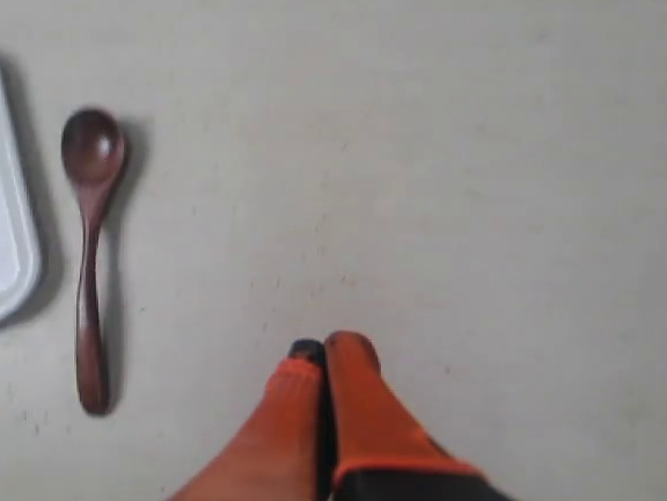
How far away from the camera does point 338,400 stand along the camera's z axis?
9.4cm

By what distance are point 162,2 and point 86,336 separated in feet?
0.717

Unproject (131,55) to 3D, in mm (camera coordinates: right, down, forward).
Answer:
(-130, -125, 361)

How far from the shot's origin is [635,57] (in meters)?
0.311

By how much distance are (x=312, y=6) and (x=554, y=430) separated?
0.273 meters

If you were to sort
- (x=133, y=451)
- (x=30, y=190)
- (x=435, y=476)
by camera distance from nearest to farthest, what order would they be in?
(x=435, y=476) < (x=133, y=451) < (x=30, y=190)

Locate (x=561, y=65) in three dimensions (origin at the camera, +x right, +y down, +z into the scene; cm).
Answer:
(12.5, -10.2, 31.6)

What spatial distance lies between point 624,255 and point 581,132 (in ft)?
0.223

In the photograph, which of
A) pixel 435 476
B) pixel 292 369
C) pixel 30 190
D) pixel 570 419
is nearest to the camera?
pixel 435 476

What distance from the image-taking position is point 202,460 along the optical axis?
29.6cm

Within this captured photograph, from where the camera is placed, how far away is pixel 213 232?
12.57 inches

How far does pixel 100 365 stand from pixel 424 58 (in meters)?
0.248

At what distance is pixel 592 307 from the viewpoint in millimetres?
282

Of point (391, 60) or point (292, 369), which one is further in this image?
point (391, 60)

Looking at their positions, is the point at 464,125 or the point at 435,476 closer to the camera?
the point at 435,476

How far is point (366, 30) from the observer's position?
34.0cm

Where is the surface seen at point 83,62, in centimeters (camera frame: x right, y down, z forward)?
(-16.2, -12.2, 36.5)

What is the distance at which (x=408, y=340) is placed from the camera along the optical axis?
0.292m

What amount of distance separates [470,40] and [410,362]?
0.609 feet

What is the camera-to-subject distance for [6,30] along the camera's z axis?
38.3cm

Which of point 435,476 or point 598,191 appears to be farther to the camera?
point 598,191

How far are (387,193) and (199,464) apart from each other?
172mm

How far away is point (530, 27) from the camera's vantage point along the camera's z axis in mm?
325
